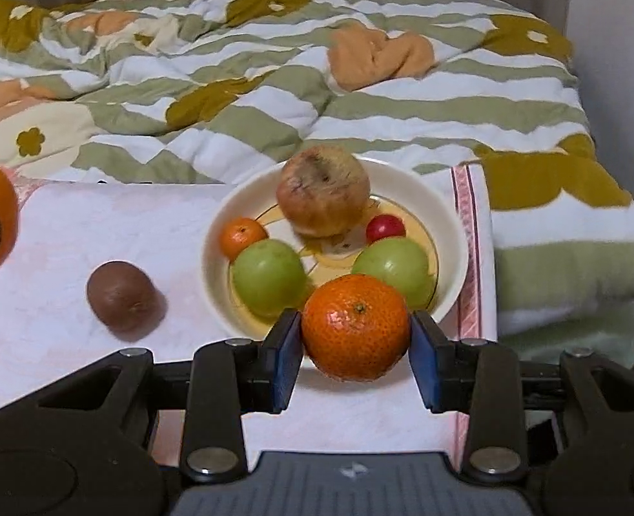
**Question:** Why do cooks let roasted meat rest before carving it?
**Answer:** Resting helps the meat hold on to its juices when it is cut.

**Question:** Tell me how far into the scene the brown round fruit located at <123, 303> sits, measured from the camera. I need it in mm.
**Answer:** The depth is 335 mm.

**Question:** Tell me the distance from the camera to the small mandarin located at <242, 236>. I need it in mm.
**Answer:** Depth: 362 mm.

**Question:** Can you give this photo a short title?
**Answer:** Gripper over a fruit plate

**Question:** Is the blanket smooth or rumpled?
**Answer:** The blanket is rumpled, with soft folds across it.

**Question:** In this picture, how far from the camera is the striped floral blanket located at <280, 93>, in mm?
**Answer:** Roughly 792 mm from the viewpoint.

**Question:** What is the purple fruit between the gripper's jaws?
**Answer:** It's orange, not purple.

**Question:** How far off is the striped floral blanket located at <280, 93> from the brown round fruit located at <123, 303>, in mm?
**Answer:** Approximately 561 mm.

